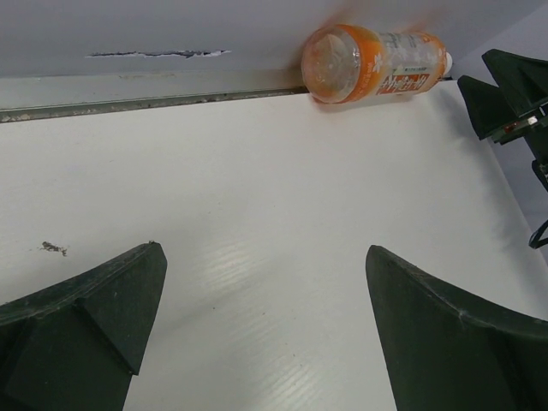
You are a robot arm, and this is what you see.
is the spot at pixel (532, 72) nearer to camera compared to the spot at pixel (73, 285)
Nope
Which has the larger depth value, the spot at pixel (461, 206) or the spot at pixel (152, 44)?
The spot at pixel (461, 206)
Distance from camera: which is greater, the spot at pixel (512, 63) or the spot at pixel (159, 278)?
The spot at pixel (512, 63)
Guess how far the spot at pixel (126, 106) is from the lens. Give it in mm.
241 millimeters
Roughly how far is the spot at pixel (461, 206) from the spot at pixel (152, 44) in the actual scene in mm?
371 millimeters
